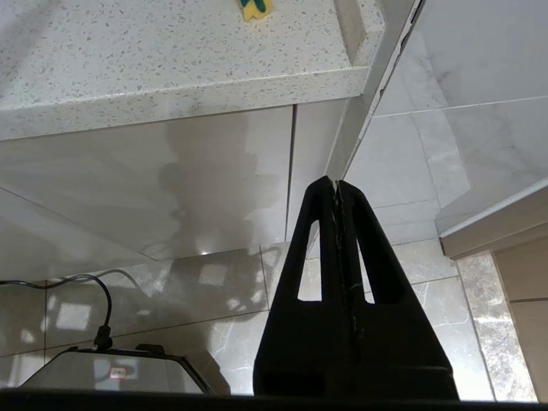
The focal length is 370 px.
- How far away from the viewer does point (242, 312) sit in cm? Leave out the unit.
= 103
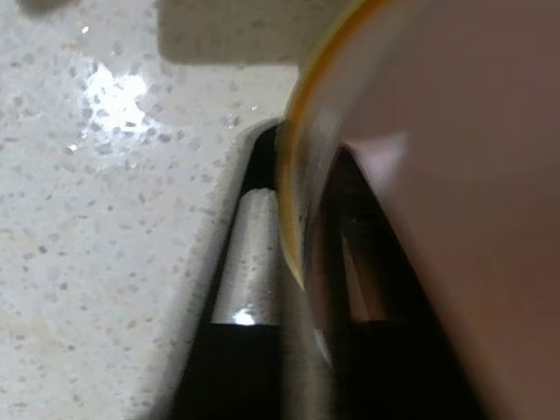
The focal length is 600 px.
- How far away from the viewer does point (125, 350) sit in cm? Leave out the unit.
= 23
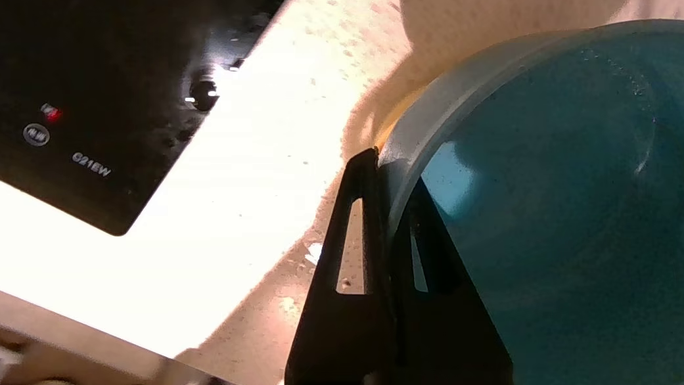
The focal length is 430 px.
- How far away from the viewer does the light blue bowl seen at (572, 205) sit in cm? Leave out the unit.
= 17
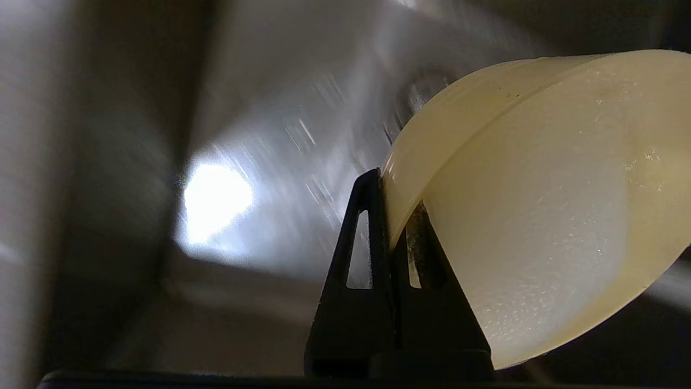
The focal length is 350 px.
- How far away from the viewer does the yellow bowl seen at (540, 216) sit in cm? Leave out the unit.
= 15
